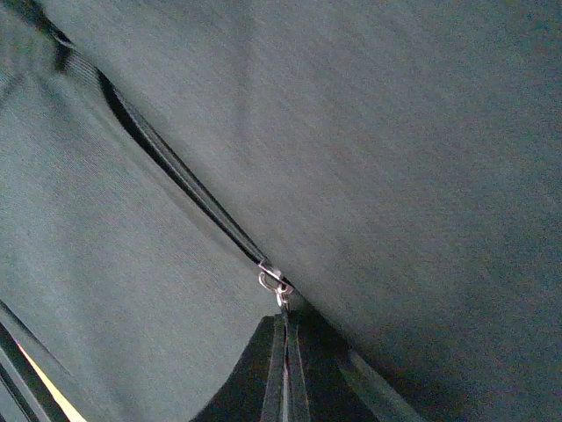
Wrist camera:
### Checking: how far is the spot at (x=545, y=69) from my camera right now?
Roughly 6 cm.

